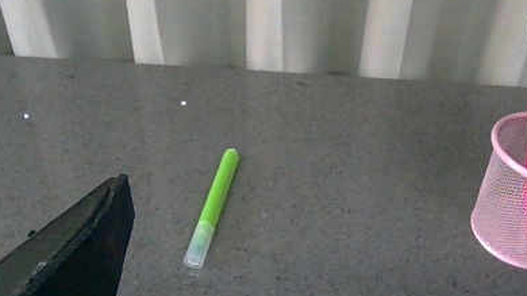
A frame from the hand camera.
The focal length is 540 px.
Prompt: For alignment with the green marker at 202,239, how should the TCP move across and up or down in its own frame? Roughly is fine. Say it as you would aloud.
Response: eight centimetres left, then twenty-six centimetres down

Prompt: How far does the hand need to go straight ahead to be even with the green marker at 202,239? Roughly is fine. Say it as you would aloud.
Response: twenty-four centimetres

